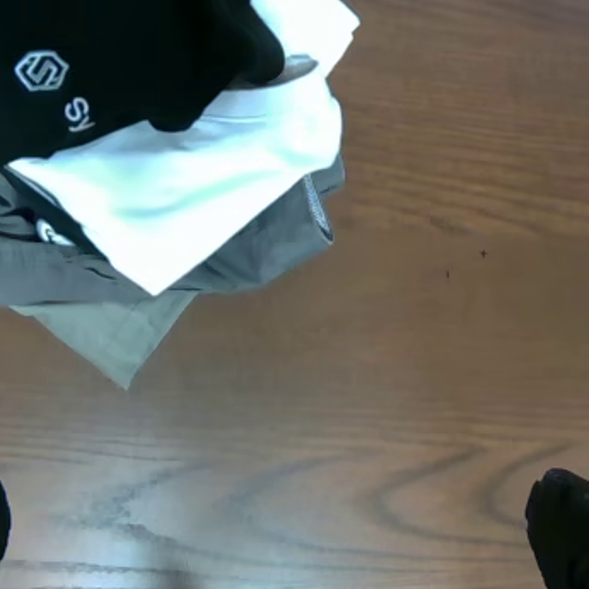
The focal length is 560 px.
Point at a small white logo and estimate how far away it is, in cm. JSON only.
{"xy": [40, 67], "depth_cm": 24.9}
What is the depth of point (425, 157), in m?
0.468
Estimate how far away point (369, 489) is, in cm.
43.8
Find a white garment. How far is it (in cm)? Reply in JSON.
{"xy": [161, 192], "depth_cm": 31.8}
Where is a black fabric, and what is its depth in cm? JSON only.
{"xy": [123, 62], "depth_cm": 26.2}
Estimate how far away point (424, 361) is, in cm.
45.4
